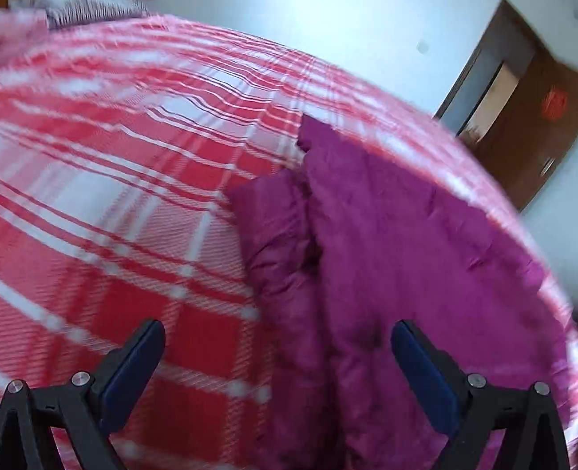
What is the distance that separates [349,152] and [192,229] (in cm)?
18.0

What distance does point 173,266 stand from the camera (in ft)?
0.49

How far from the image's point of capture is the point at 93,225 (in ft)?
0.47

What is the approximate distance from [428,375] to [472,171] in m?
0.80

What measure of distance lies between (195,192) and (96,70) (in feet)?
1.09

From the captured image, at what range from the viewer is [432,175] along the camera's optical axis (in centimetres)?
44.3

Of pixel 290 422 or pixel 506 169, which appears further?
pixel 506 169

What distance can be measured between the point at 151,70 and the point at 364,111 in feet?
1.42

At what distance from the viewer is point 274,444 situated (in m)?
0.10

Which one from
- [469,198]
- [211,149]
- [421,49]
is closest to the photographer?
[211,149]

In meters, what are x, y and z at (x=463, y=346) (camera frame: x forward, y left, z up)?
(0.168, -0.137, -0.085)

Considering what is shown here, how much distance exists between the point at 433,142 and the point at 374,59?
1678 mm

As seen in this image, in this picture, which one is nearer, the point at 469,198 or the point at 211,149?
the point at 211,149

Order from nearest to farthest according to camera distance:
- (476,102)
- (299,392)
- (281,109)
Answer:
1. (299,392)
2. (281,109)
3. (476,102)

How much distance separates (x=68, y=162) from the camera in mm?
163

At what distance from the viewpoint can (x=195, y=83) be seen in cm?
34.1

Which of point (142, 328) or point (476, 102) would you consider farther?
point (476, 102)

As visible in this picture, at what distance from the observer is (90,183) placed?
16.0 centimetres

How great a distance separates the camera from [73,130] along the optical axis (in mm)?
186

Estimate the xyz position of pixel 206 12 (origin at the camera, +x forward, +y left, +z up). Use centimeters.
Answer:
(152.6, 60.6, 172.7)

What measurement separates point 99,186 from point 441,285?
28.0 centimetres

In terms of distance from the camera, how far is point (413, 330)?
9.8cm

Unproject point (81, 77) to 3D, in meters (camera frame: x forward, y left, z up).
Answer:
(0.262, 0.296, 0.233)
